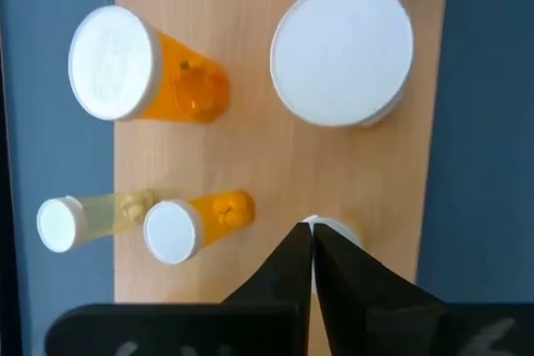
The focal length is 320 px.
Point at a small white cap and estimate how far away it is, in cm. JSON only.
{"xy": [61, 222], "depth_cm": 15.5}
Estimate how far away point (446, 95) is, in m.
0.21
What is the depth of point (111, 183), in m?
0.30
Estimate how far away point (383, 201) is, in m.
0.18
